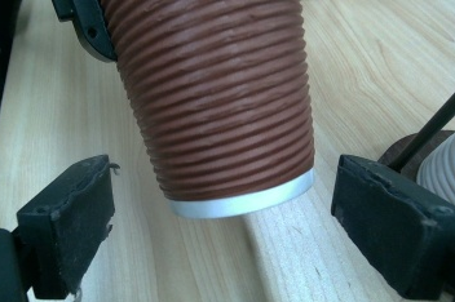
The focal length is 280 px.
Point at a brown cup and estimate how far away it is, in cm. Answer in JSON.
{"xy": [212, 66], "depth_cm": 8.2}
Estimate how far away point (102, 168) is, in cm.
8.5
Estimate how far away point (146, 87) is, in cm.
9.2
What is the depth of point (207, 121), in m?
0.087
